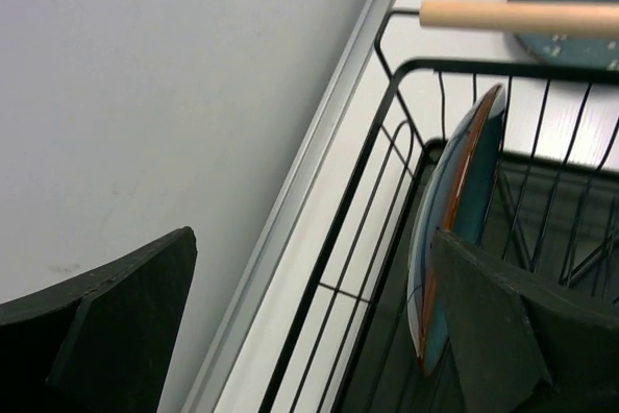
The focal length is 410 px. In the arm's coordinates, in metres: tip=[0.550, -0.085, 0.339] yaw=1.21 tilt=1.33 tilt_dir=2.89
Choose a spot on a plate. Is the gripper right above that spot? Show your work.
Plate: at (459, 189)
Spot straight below the gripper: (446, 325)
Offset right in the picture ≈ 0.048 m
Offset up in the picture ≈ 0.046 m
Picture right, in the arm's axes = (cos(yaw), sin(yaw)) = (cos(1.21), sin(1.21)) = (0.353, 0.936)
Picture up, in the arm's axes = (-sin(yaw), cos(yaw)) = (-0.936, 0.353)
Move = offset right × picture right + offset up × picture up = 0.048 × (0.353, 0.936) + 0.046 × (-0.936, 0.353) = (-0.026, 0.061) m
Target = tip + move = (0.550, -0.085) + (-0.026, 0.061) = (0.524, -0.024) m
Length of the move = √((-0.026)² + 0.061²) = 0.066 m
Lined up (within 0.02 m)? 0.066 ≥ 0.02, so no
